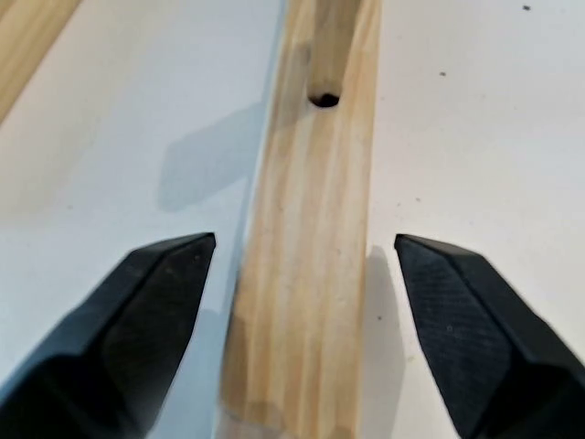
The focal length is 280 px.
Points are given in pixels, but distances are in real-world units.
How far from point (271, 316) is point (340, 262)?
0.028 metres

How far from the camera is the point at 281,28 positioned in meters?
0.139

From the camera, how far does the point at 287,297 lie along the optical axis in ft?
0.284

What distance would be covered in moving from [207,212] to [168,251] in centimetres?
4.1

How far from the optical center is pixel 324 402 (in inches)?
3.10

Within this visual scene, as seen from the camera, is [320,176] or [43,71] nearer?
[320,176]

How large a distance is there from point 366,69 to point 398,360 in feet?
0.359

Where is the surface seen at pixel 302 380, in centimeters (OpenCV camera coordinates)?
(0.2, 4.3, 8.0)

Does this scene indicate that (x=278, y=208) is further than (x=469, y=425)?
Yes

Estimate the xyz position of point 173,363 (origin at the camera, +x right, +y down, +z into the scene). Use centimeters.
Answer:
(-3.5, 3.7, 7.9)

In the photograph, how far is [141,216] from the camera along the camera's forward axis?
0.112m

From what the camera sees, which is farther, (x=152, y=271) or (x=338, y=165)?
(x=338, y=165)

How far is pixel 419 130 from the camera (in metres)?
0.122

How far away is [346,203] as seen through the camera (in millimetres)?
95

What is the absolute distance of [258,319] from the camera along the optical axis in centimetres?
8.6

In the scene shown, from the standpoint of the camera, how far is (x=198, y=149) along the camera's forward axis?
12.2 cm

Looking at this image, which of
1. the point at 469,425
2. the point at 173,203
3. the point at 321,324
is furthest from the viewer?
the point at 173,203

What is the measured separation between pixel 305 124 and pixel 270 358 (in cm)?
8.1

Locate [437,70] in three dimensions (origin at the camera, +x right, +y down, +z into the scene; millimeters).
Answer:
(66, -76, 130)

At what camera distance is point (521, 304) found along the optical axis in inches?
2.24

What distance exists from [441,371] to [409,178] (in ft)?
0.239

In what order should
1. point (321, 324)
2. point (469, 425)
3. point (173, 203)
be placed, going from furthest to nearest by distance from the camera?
point (173, 203) > point (321, 324) > point (469, 425)

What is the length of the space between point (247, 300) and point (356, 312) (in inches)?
1.36
